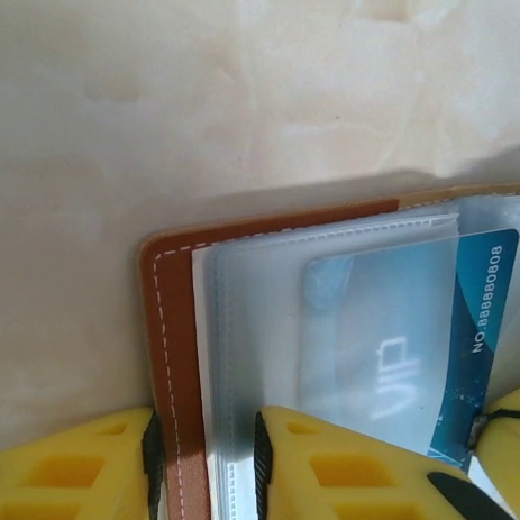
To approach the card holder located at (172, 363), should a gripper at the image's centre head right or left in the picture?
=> left
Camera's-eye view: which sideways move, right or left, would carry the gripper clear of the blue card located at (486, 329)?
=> left
